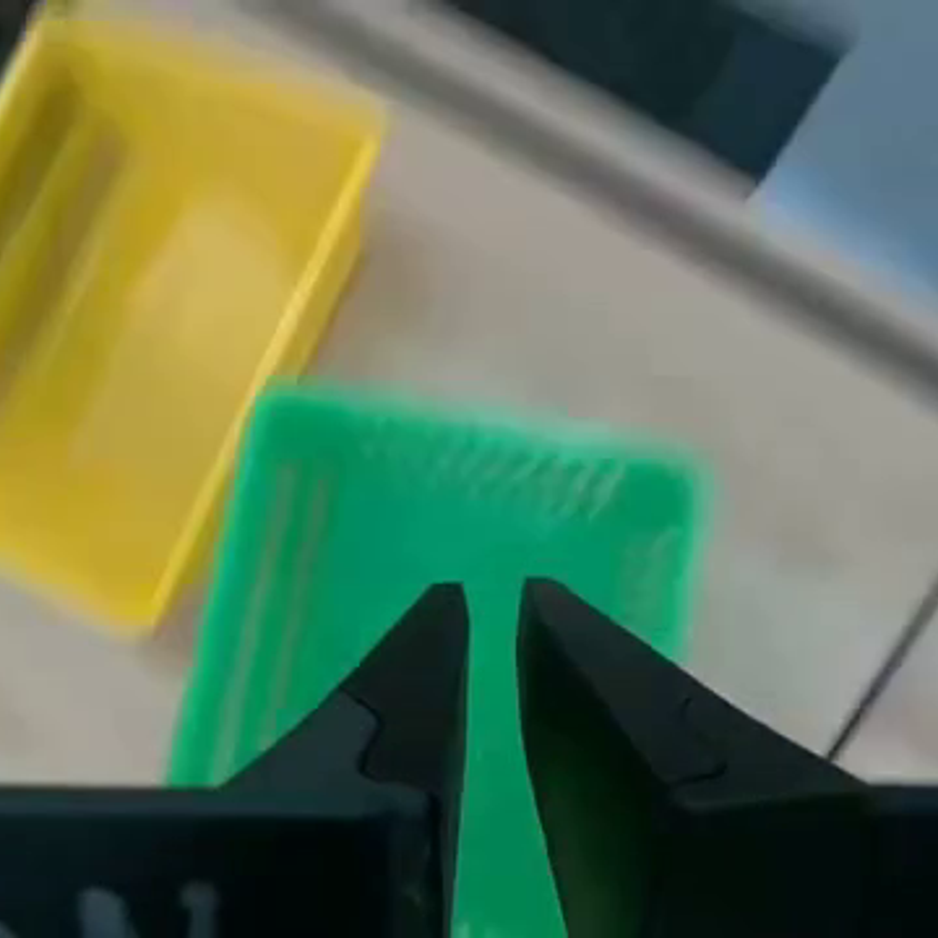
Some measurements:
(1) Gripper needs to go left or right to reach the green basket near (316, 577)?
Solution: Left.
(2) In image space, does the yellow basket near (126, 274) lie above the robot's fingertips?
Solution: Yes.
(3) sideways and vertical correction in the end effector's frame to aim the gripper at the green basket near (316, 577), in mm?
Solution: 37 millimeters to the left; 52 millimeters down.
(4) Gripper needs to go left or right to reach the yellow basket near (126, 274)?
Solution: Left.
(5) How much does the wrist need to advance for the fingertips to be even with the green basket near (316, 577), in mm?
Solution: Around 110 millimeters.
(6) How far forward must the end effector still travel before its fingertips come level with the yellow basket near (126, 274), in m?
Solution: Around 0.216 meters.
